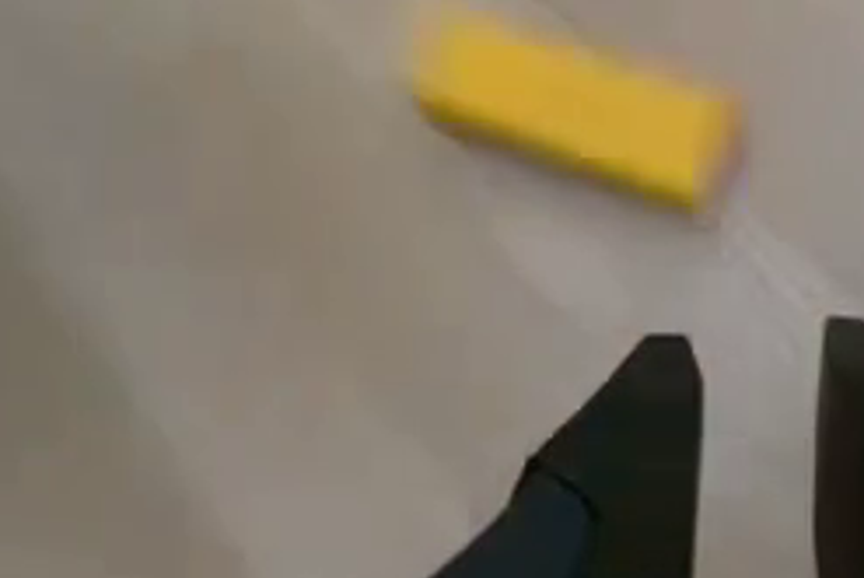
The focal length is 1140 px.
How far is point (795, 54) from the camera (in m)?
0.242
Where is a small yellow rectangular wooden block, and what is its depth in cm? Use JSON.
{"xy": [515, 85], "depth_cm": 24.4}
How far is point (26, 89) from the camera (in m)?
0.288
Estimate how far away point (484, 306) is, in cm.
24.7
